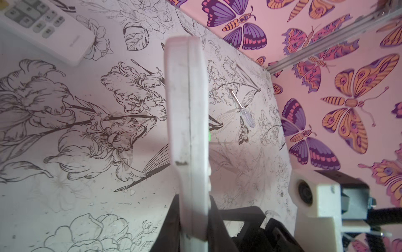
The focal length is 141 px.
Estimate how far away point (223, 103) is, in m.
0.395
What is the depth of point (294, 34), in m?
0.554
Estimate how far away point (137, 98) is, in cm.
23.8
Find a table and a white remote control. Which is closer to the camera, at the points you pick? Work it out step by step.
Table: pixel (64, 196), depth: about 15.8 cm
White remote control: pixel (186, 131), depth: about 5.9 cm
Compare the depths: 5.9 < 15.8
Closer to the camera: white remote control
